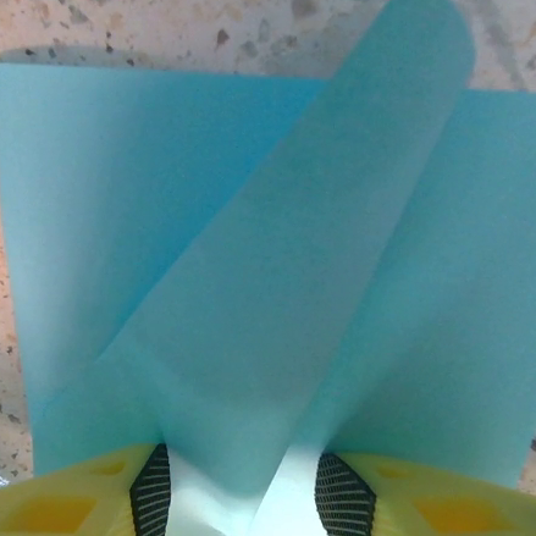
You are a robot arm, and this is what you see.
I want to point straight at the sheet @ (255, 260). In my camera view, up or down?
up
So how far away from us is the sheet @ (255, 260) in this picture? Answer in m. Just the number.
0.077
